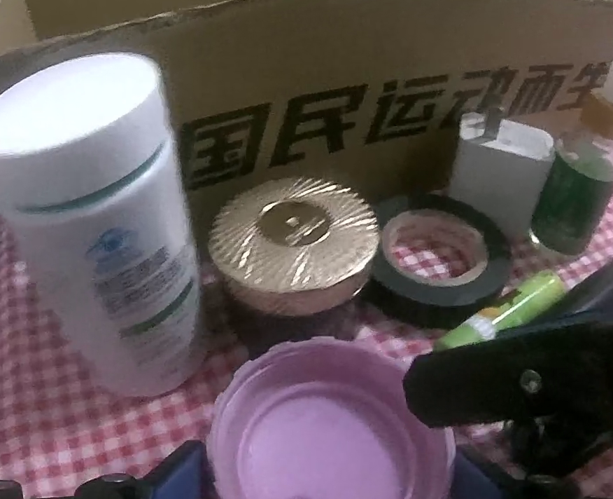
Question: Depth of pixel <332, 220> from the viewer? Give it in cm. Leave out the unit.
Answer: 17.5

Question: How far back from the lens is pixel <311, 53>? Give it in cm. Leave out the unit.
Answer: 16.9

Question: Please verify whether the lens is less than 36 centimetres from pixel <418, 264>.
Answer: yes

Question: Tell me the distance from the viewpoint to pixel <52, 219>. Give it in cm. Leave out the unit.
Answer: 11.2

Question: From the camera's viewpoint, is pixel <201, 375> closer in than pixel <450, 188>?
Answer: yes

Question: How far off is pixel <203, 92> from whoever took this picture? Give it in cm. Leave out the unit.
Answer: 16.2

